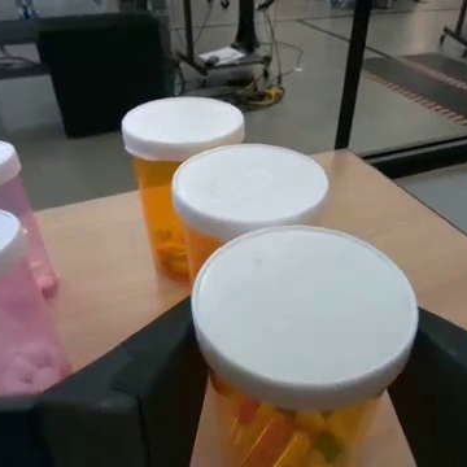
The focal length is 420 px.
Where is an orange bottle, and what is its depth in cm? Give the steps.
Pixel: (304, 326)
Endpoints: (199, 346), (411, 346)
Apparent size = 411 - 199 = 212 px
Physical size: about 3.8 cm
Depth = focal length * physical size / apparent size = 420 * 3.8 / 212 = 7.5 cm
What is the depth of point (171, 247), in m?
0.174
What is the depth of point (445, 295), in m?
0.174
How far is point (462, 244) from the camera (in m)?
0.201
